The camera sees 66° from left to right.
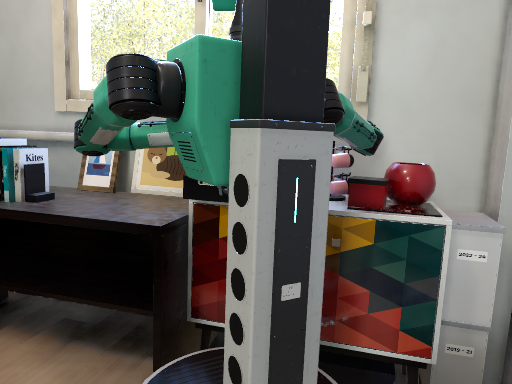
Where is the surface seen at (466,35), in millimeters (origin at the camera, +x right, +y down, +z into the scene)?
(803, -597, 1508)

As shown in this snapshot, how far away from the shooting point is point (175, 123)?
2.927 feet

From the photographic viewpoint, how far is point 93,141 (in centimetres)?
105.6

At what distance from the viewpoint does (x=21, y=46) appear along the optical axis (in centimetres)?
205.5

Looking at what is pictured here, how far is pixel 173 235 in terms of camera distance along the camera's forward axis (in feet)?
4.457

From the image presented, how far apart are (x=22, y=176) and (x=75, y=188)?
41.4 centimetres

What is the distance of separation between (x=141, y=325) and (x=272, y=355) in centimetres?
133.7

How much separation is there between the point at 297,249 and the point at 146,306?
36.50 inches

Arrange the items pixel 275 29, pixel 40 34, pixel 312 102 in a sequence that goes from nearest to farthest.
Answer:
pixel 275 29 < pixel 312 102 < pixel 40 34

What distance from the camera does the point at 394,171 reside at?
1350 mm

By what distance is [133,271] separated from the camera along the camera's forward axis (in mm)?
1864

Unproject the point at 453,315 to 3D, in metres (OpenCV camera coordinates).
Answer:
(0.675, 0.422, 1.350)

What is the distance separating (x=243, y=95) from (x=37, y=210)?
102.8 centimetres

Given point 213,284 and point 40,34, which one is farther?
point 40,34

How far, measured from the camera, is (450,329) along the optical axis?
4.494 ft

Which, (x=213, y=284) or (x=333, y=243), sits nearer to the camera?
(x=333, y=243)

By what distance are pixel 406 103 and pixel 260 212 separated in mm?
1121

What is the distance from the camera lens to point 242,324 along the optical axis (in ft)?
2.595

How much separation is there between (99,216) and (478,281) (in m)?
1.301

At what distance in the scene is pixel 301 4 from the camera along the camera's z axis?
73.3cm

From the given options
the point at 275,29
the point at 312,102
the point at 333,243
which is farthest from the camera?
the point at 333,243

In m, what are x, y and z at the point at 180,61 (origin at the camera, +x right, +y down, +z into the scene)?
(-0.161, -0.278, 0.842)
